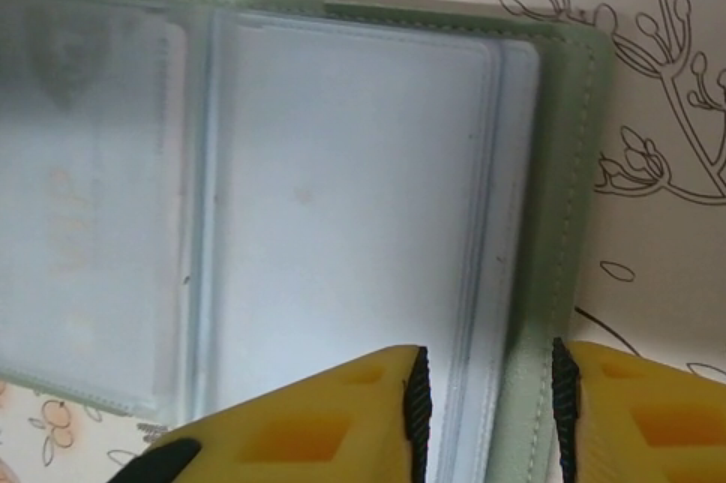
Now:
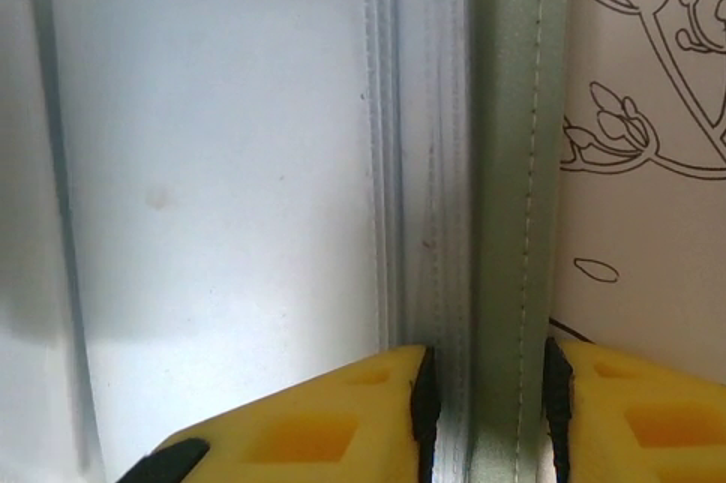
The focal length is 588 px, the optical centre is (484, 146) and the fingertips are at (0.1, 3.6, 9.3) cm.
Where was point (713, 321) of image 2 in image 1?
[706, 315]
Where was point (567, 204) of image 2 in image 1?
[597, 219]
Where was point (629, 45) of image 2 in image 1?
[652, 100]
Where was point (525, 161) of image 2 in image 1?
[567, 191]
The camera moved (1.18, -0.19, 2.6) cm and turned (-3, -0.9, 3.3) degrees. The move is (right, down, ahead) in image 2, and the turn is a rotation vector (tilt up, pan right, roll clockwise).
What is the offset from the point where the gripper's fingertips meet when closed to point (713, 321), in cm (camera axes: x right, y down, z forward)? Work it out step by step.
Same point in image 1: (706, 315)
Lens distortion: small
Corrected for the turn = (706, 315) rotated by (3, 0.9, -3.3) degrees = (722, 270)
Disparity in y = 270 - 321 = -51 px
Pixels from centre = 270 - 146 = 124 px
Depth = (focal length * move down - pixels from centre * move ahead) / disparity = (588 * (-0.19) - 124 * 2.6) / (-51) = (-111.72 - 322.4) / (-51) = -434.12 / (-51) = 8.5 cm
Right of the camera = (x - centre x) * depth / focal length = (713 - 484) * 8.5 / 588 = 3.3 cm
Down from the camera = (y - centre y) * depth / focal length = (321 - 146) * 8.5 / 588 = 2.5 cm
From the fingertips = (right, down, depth) - fingertips = (3.3, 2.5, 8.5) - (0.1, 3.6, 9.3) = (3.2, -1.1, -0.8) cm
If I closed now, would that point be between the fingertips? maybe
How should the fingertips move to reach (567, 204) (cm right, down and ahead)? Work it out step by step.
Same point in image 1: (597, 219)
Lens distortion: small
Corrected for the turn = (597, 219) rotated by (3, 0.9, -3.3) degrees = (609, 181)
Disparity in x = 609 - 567 = 42 px
Pixels from centre = 609 - 484 = 125 px
Depth = (focal length * move right - pixels from centre * move ahead) / disparity = (588 * 1.18 - 125 * 2.6) / 42 = (693.84 - 325) / 42 = 368.84 / 42 = 8.8 cm
Right of the camera = (x - centre x) * depth / focal length = (567 - 484) * 8.8 / 588 = 1.2 cm
Down from the camera = (y - centre y) * depth / focal length = (204 - 146) * 8.8 / 588 = 0.9 cm
From the fingertips = (right, down, depth) - fingertips = (1.2, 0.9, 8.8) - (0.1, 3.6, 9.3) = (1.1, -2.7, -0.5) cm
If I closed now, would that point be between the fingertips? no
